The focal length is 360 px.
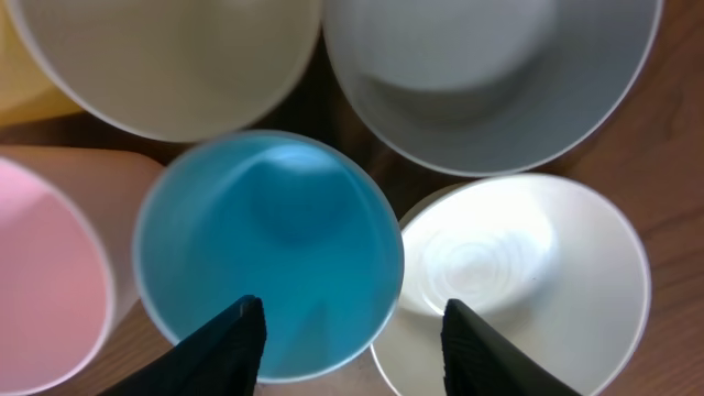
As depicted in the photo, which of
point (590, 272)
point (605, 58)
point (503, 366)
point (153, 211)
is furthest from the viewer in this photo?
point (590, 272)

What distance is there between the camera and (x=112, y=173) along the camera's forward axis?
0.126 m

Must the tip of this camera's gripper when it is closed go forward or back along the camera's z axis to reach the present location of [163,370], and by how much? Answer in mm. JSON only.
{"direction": "back", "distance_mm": 32}

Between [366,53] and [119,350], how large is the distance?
20.8 centimetres

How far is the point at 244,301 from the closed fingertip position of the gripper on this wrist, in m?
0.028

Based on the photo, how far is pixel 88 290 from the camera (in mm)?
159

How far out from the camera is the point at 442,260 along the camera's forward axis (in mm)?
192

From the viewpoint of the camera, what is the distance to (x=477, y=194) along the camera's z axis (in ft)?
0.604

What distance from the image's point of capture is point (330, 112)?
0.571 feet

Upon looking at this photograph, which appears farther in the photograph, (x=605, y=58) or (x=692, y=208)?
(x=692, y=208)

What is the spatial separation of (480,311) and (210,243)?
0.149 metres

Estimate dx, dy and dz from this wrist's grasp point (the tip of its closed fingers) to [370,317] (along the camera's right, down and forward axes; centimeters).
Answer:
(0.7, 0.3, 1.7)

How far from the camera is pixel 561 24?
162mm

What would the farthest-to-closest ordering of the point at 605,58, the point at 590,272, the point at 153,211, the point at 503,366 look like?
the point at 590,272, the point at 605,58, the point at 153,211, the point at 503,366

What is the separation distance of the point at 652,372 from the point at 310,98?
0.256m

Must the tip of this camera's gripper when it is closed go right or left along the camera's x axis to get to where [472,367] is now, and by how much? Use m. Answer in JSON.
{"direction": "right", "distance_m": 0.026}

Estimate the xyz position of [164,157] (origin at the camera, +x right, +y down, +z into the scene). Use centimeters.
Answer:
(-9.1, -1.9, 17.6)

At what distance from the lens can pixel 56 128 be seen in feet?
0.561

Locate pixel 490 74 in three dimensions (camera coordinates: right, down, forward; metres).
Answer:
(0.069, -0.060, 0.173)

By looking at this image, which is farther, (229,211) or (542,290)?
(542,290)

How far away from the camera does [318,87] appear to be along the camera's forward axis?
0.562ft

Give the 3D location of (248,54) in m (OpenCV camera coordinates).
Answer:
(-0.048, -0.067, 0.168)

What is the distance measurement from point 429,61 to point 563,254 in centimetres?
12.5

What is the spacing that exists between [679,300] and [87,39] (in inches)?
11.95

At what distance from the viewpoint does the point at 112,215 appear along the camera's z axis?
4.28 inches

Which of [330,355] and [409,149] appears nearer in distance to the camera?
[330,355]

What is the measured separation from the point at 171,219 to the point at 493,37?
0.529 ft
